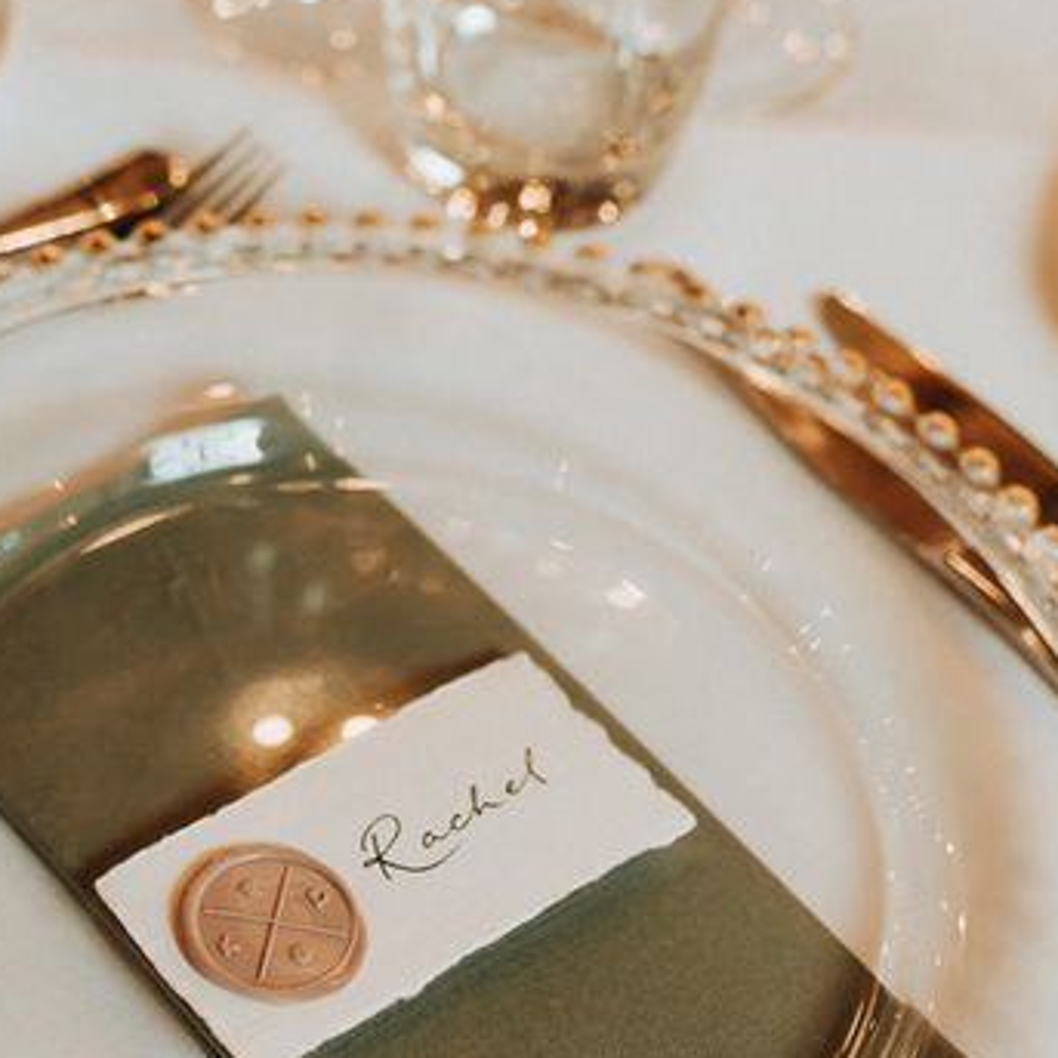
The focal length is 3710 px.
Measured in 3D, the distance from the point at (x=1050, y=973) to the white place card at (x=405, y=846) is 4.9 inches.
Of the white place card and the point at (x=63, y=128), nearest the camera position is the white place card.
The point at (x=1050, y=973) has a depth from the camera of 27.5 inches.
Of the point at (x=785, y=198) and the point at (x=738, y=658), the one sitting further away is the point at (x=785, y=198).
